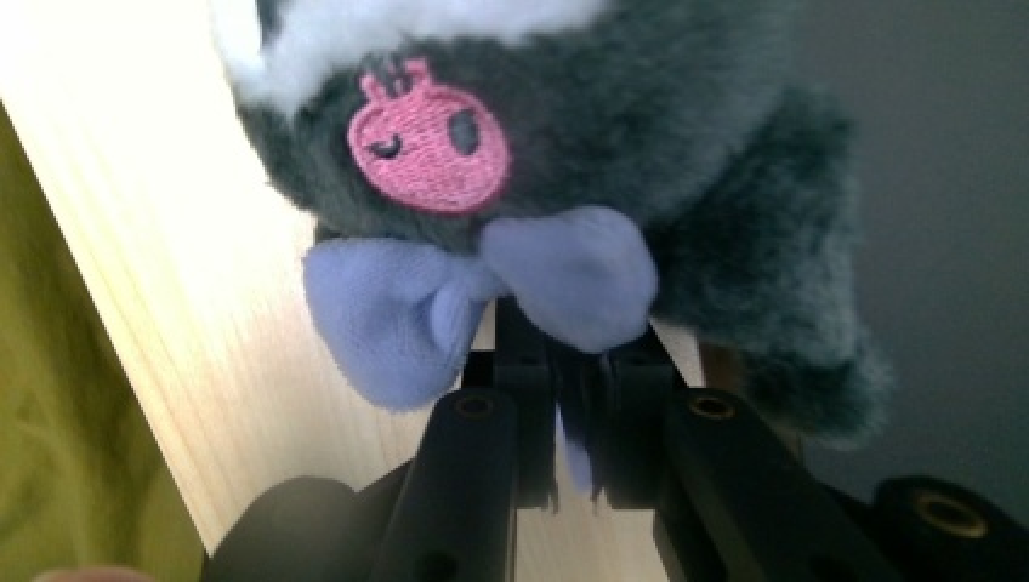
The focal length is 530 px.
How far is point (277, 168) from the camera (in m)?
0.069
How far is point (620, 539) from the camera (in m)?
0.124
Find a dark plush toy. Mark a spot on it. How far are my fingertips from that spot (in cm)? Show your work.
Where the fingertips would meet: pixel (554, 331), depth: about 11.2 cm
Dark plush toy: pixel (573, 153), depth: about 5.8 cm
Ahead = object depth - fingertip depth = 5.8 - 11.2 = -5.4 cm
Right of the fingertips: about -0.2 cm
Down from the fingertips: about -2.3 cm
Straight-line distance = sqrt(ahead^2 + right^2 + down^2) = sqrt((-5.4)^2 + (-0.2)^2 + (-2.3)^2) = 5.9 cm
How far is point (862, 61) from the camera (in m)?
0.088
